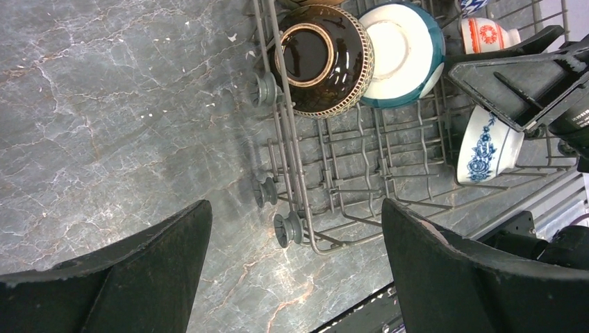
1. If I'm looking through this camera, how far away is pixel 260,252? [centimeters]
That's 33.3 centimeters.
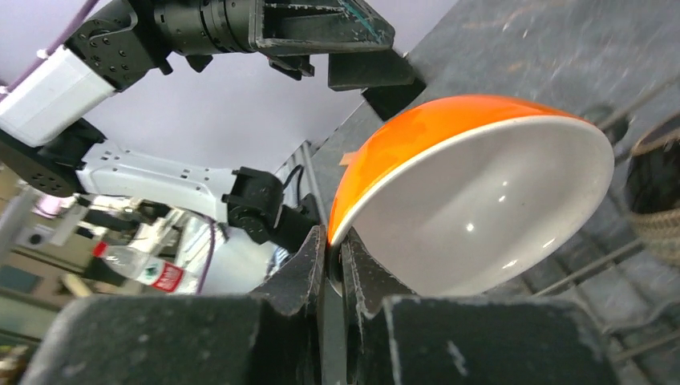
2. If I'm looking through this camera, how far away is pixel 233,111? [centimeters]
That's 73.7 centimeters.
